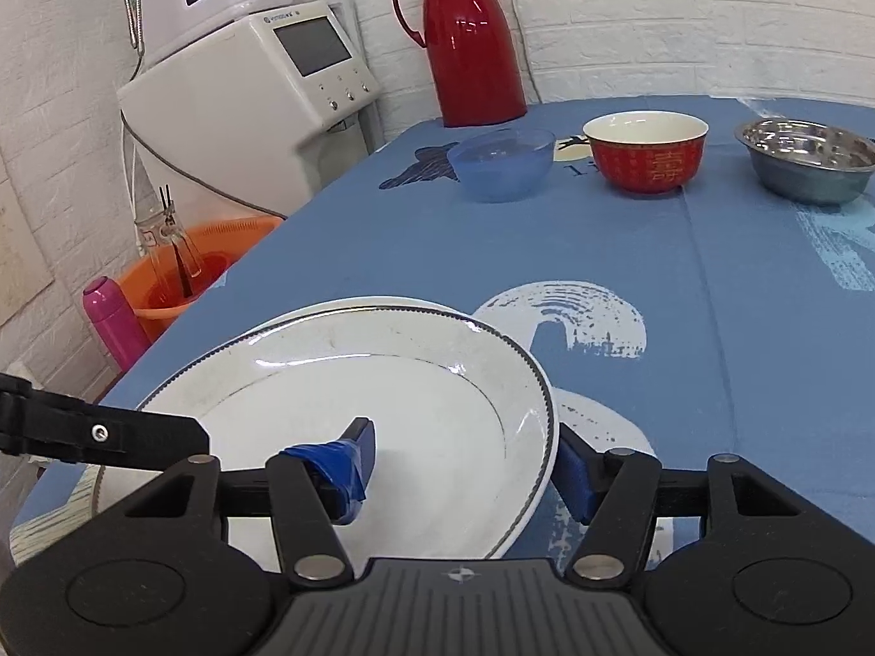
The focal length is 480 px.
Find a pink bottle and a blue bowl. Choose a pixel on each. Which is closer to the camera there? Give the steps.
Pink bottle: at (113, 325), depth ≈ 51.8 cm
Blue bowl: at (501, 164), depth ≈ 38.9 cm
Compare the depths: 38.9 < 51.8
Answer: blue bowl
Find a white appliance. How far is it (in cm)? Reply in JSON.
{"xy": [253, 94], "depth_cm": 63.0}
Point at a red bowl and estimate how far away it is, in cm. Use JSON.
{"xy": [646, 156], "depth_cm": 33.3}
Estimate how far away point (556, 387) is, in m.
0.23
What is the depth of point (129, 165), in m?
0.81
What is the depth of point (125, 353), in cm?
54.1
